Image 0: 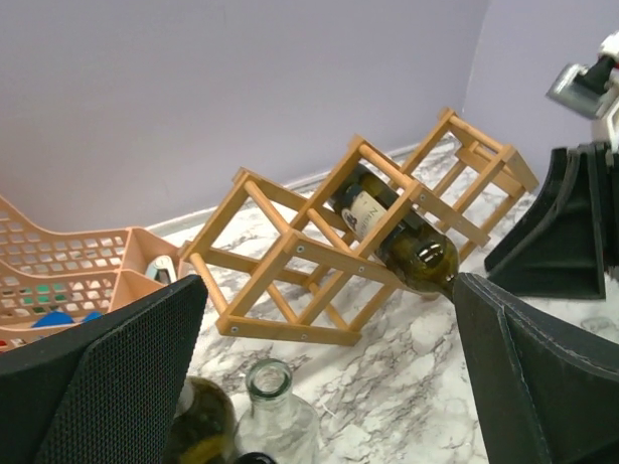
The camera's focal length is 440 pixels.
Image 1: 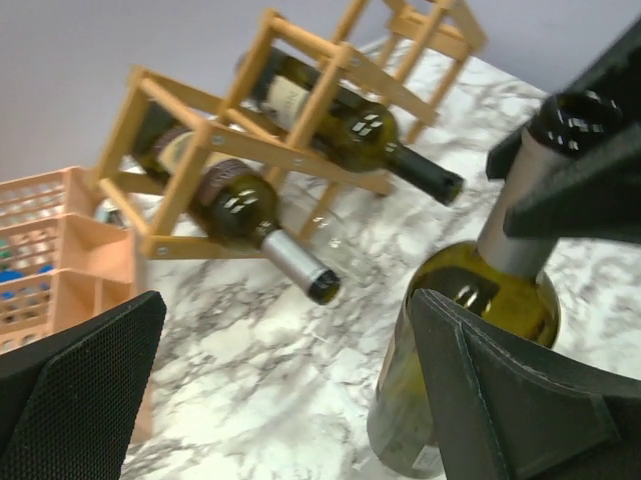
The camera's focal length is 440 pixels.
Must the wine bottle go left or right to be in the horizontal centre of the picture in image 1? left
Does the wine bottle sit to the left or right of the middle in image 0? left
